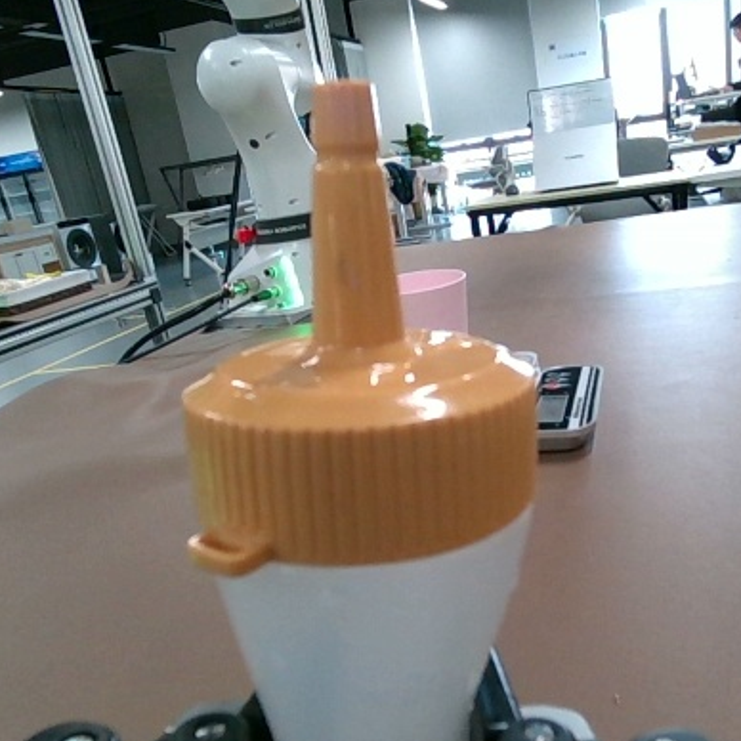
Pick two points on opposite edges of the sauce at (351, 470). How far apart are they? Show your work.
True size ≈ 4.5 cm
Opposite edges: (191, 470), (535, 470)
Size in the image = 535 − 191 = 344 px
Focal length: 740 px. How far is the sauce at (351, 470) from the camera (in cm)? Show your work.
Depth = focal length × true size ÷ size in the image = 740 × 4.5 ÷ 344 = 9.7 cm
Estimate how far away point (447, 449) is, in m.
0.087
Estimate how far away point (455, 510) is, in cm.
8.9
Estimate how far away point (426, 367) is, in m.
0.097
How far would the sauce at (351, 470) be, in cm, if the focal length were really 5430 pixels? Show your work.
Depth = focal length × true size ÷ size in the image = 5430 × 4.5 ÷ 344 = 71.0 cm
